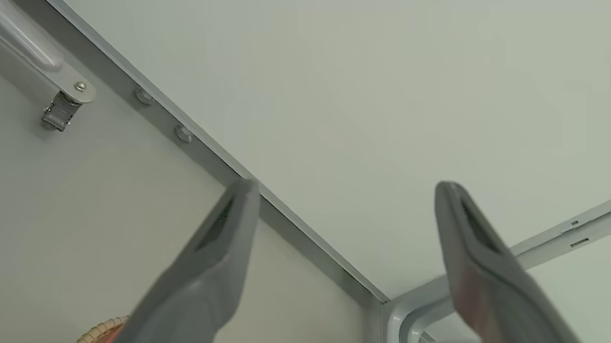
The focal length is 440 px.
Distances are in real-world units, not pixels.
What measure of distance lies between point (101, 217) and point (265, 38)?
349 millimetres

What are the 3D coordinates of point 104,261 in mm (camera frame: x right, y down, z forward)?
(-266, 120, 601)

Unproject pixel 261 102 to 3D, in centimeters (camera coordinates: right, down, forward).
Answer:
(-6.9, -11.4, 72.3)

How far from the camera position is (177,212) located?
74.4 cm

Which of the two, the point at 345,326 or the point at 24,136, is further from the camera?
the point at 345,326

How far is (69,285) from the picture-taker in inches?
21.62

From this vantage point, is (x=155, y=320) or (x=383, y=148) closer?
(x=155, y=320)

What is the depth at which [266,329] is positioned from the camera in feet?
2.464

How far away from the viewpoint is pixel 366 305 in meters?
1.024

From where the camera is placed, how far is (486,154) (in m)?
0.729

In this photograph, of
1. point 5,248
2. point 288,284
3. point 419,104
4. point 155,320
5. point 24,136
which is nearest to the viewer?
point 155,320

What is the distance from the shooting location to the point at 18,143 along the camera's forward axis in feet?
1.948

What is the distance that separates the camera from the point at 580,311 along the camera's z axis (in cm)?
91.6

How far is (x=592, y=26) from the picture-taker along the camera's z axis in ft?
1.927

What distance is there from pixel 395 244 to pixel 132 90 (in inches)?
22.59

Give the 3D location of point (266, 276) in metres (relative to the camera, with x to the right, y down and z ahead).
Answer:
(-0.071, 0.195, 0.820)

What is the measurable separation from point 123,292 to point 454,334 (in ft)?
2.466

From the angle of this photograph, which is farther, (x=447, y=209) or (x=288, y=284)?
(x=288, y=284)

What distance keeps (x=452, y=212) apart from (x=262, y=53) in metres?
0.623

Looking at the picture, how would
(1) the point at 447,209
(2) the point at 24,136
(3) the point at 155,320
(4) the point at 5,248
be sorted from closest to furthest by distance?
(3) the point at 155,320 < (1) the point at 447,209 < (4) the point at 5,248 < (2) the point at 24,136

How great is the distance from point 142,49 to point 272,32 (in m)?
0.209

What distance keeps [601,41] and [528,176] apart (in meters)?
0.247

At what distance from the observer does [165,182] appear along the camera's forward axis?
757 mm
